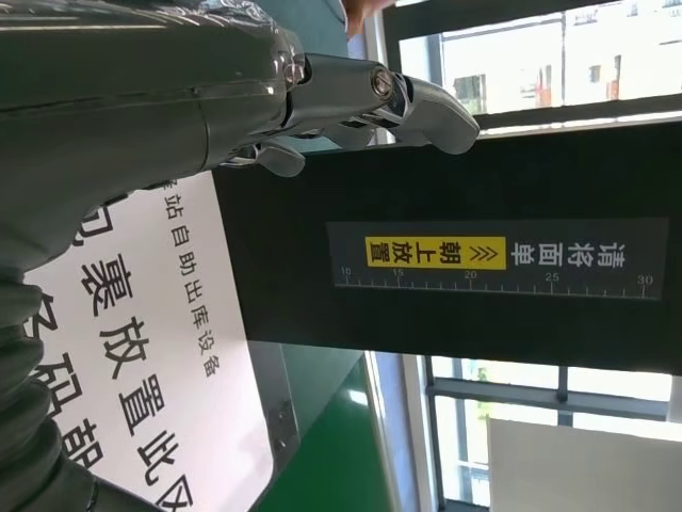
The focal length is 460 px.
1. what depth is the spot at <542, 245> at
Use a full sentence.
Relative to the camera, the spot at <542, 245> sits at a depth of 254 mm.
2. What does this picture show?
A dark robotic hand reaches past a white sign with Chinese text and a black panel with a yellow label and a ruler scale, with windows in the background.
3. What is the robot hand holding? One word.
Nothing
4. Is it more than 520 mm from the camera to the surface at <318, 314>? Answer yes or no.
No.
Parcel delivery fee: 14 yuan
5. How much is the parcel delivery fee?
14 yuan
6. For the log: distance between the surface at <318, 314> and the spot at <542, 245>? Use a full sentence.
The distance separating the surface at <318, 314> and the spot at <542, 245> is roughly 158 mm.
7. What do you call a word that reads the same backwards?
A palindrome
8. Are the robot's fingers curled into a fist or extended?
The visible fingers are mostly extended.
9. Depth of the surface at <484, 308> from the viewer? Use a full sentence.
As far as I can tell, the surface at <484, 308> is 280 mm from the camera.
